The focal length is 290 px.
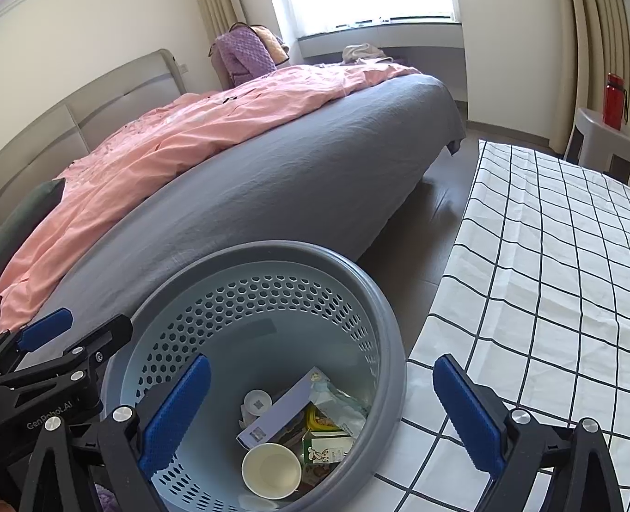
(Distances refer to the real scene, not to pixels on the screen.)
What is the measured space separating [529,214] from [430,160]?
641 millimetres

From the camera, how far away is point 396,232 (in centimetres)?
100.1

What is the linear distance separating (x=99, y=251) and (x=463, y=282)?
46.2 centimetres

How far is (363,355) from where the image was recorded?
0.262m

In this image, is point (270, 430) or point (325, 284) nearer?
point (325, 284)

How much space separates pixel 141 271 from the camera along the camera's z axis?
0.301 m

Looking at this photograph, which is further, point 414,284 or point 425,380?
point 414,284

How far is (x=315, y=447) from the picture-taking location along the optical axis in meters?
0.296

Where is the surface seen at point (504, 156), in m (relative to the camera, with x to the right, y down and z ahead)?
(0.290, -0.160, 0.348)

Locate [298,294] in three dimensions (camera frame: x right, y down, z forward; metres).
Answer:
(-0.017, 0.041, 0.300)

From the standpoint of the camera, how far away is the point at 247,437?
295 mm

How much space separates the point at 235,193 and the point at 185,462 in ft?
1.132

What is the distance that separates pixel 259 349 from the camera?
0.361 m

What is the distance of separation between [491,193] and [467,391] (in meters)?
0.280

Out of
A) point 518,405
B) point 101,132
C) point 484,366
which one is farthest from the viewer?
point 101,132

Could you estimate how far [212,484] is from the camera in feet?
0.694

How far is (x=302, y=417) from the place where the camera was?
343mm

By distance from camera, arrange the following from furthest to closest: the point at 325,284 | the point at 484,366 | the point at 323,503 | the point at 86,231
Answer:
the point at 86,231 > the point at 325,284 > the point at 484,366 > the point at 323,503

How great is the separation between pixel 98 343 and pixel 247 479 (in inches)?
10.01

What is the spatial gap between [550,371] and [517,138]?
187.7cm

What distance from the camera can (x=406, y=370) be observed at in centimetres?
15.7

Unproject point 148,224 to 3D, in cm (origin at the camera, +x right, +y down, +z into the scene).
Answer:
(-23.7, -4.9, 35.3)

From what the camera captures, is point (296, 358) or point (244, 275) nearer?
point (244, 275)
